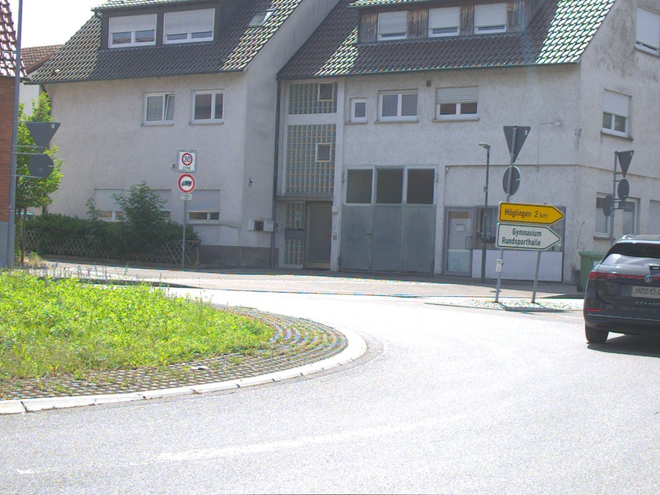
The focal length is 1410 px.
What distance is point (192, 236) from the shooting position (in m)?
43.7

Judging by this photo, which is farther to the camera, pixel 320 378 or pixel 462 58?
pixel 462 58

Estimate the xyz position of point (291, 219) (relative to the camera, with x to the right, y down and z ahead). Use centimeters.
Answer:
(-124, -91, 4597)

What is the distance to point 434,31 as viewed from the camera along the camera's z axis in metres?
44.0

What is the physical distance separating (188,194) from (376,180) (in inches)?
243

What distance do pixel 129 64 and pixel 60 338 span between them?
3625 cm

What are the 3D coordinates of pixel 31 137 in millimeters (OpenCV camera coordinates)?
(-8252, -3008, 39063)

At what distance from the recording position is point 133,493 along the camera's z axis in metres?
7.53

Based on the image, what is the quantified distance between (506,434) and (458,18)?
114 ft

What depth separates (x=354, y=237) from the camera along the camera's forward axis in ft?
146

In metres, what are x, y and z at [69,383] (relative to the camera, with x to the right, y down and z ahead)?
(-2.03, 1.05, 11.00)

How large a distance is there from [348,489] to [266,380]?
4.13 meters

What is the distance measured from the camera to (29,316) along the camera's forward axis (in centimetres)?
1390

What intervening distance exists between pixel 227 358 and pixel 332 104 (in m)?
32.8

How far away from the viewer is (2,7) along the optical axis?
3544 centimetres

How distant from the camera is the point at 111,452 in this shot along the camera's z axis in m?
8.66

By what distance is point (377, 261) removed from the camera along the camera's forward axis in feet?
144

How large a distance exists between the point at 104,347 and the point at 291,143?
111 feet

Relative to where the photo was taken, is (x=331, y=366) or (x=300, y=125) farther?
(x=300, y=125)

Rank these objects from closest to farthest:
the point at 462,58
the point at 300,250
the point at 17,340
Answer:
the point at 17,340
the point at 462,58
the point at 300,250

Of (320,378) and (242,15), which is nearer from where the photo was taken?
(320,378)

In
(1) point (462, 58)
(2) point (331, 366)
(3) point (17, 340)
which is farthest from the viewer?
(1) point (462, 58)

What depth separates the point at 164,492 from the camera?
24.8 feet
